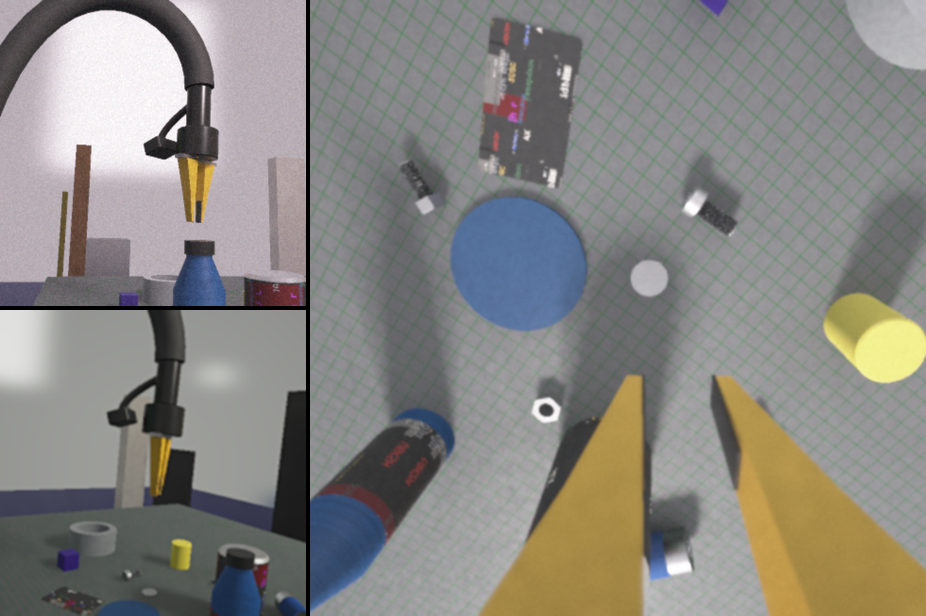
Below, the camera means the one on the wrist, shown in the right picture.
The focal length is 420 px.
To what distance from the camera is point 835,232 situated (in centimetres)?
26.9

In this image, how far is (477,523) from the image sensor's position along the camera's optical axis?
0.373m

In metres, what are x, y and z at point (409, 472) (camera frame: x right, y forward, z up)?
(-0.137, 0.289, -0.109)

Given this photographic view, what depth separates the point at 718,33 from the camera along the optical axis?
241 mm

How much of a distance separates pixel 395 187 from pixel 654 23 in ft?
0.628

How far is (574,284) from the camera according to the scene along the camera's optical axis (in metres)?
0.292

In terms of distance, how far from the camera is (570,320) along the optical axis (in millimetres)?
306

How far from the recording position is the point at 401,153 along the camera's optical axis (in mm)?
279

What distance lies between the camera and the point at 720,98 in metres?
0.251

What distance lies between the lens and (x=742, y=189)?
10.49 inches

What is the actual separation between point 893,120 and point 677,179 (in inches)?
5.25

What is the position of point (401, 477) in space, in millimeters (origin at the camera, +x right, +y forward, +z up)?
(-138, 283, -109)

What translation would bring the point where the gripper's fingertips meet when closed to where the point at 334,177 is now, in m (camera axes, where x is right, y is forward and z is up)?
(-0.202, 0.161, 0.110)

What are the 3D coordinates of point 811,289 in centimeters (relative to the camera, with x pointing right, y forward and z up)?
(13.2, 28.3, 1.3)

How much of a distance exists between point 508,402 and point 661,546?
0.544 feet

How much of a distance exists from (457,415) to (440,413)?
0.014 metres

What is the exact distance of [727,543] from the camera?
358 mm

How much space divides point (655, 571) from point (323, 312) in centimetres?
31.6

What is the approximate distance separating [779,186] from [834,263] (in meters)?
0.065
